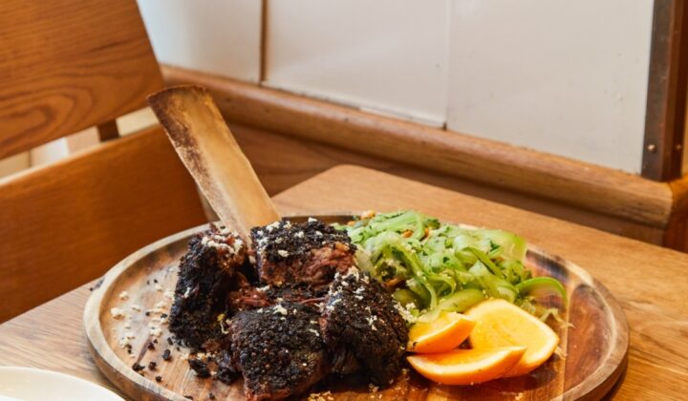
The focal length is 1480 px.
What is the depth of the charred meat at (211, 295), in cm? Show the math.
Edge pixels: (224, 228), (183, 344)
Physical size: about 8.0 cm
Apparent size = sqrt((224 - 183)^2 + (344 - 228)^2) = 123 px
Depth = focal length * physical size / apparent size = 1480 * 8.0 / 123 = 96.3 cm
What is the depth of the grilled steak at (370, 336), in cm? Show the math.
Edge pixels: (365, 272), (365, 378)
Physical size: about 6.6 cm
Apparent size = 378 - 272 = 106 px
Depth = focal length * physical size / apparent size = 1480 * 6.6 / 106 = 92.2 cm
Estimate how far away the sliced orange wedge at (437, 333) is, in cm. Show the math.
Edge pixels: (408, 341), (474, 325)
Physical size: about 4.3 cm
Apparent size = sqrt((474 - 408)^2 + (341 - 325)^2) = 68 px
Depth = focal length * physical size / apparent size = 1480 * 4.3 / 68 = 93.6 cm
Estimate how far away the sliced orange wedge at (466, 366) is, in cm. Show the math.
Edge pixels: (406, 359), (525, 352)
Physical size: about 7.3 cm
Apparent size = sqrt((525 - 406)^2 + (359 - 352)^2) = 119 px
Depth = focal length * physical size / apparent size = 1480 * 7.3 / 119 = 90.8 cm
